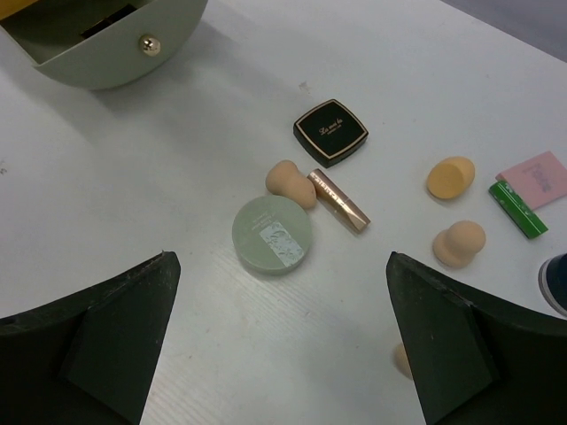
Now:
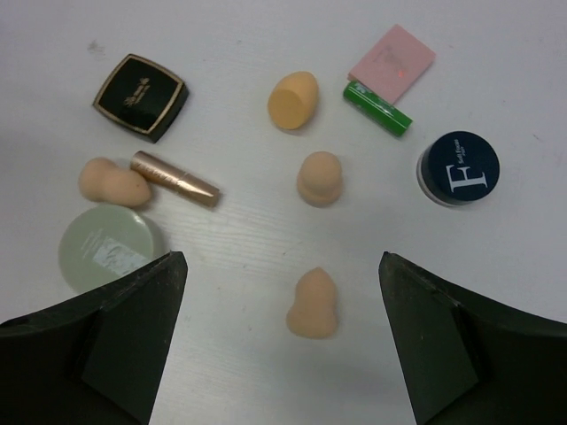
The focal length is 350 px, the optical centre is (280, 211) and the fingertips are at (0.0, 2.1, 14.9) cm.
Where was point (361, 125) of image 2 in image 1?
[498, 218]
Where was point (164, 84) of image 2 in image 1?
[353, 128]
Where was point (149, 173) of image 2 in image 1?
[321, 187]
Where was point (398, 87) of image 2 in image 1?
[539, 198]
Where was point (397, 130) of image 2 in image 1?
[530, 232]
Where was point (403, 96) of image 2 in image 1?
[542, 207]
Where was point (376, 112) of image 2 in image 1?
[517, 211]
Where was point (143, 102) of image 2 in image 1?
[333, 135]
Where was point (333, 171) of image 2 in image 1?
[479, 239]
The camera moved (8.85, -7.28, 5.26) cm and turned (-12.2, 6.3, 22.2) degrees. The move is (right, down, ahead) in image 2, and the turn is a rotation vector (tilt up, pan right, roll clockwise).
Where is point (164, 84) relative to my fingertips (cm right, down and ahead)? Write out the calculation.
Match in image 1: (353, 128)
Lens distortion: small
With the camera's turn undone = (353, 128) rotated by (12.2, -6.3, -22.2) degrees = (265, 31)
Parallax in x = 265 − 164 = 101 px
Pixels from centre = 265 − 280 = -15 px
Depth = (focal length × move right − pixels from centre × move ahead) / parallax = (350 × 8.85 − (-15) × 5.26) / 101 = (3097.5 − (-78.9)) / 101 = 3176.4 / 101 = 31.4 cm
Right of the camera = (x − centre x) × depth / focal length = (164 − 280) × 31.4 / 350 = -10.4 cm
Down from the camera = (y − centre y) × depth / focal length = (84 − 211) × 31.4 / 350 = -11.4 cm
From the fingertips = (right, down, depth) − fingertips = (-10.4, -11.4, 31.4) − (0.0, 2.1, 14.9) = (-10.4, -13.5, 16.5) cm
Is that point where the fingertips would close? no
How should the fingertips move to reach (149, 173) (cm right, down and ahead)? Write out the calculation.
Match in image 1: (321, 187)
Lens distortion: small
With the camera's turn undone = (321, 187) rotated by (12.2, -6.3, -22.2) degrees = (257, 105)
Parallax in x = 257 − 149 = 108 px
Pixels from centre = 257 − 280 = -23 px
Depth = (focal length × move right − pixels from centre × move ahead) / parallax = (350 × 8.85 − (-23) × 5.26) / 108 = (3097.5 − (-120.98)) / 108 = 3218.48 / 108 = 29.8 cm
Right of the camera = (x − centre x) × depth / focal length = (149 − 280) × 29.8 / 350 = -11.2 cm
Down from the camera = (y − centre y) × depth / focal length = (173 − 211) × 29.8 / 350 = -3.2 cm
From the fingertips = (right, down, depth) − fingertips = (-11.2, -3.2, 29.8) − (0.0, 2.1, 14.9) = (-11.2, -5.3, 14.9) cm
Is that point where the fingertips would close? no
